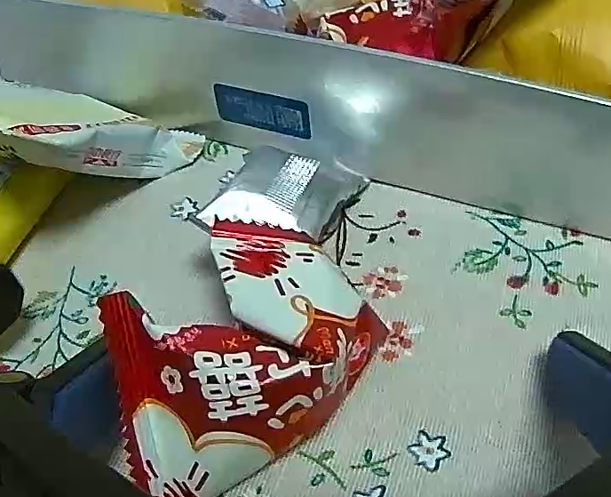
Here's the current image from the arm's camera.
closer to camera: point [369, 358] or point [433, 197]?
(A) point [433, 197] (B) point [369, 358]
(B) point [369, 358]
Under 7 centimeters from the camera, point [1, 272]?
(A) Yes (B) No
(B) No
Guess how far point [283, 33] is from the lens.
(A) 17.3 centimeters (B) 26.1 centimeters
(A) 17.3 centimeters
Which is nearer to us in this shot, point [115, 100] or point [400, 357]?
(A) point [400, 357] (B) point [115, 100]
(A) point [400, 357]
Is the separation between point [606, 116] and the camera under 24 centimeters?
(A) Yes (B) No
(A) Yes
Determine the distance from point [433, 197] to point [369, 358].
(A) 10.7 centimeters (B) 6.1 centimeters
(B) 6.1 centimeters
